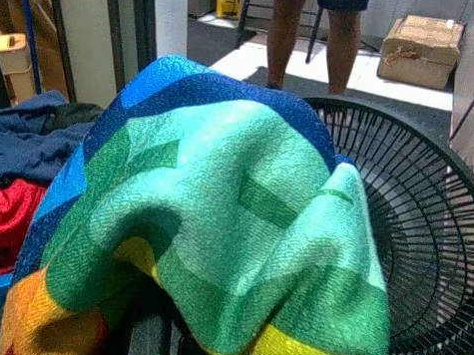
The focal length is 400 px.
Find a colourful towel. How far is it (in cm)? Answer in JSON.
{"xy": [219, 214], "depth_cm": 6.3}
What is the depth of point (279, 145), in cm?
6.6
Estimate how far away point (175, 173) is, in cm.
6.4
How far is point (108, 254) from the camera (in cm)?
6.5
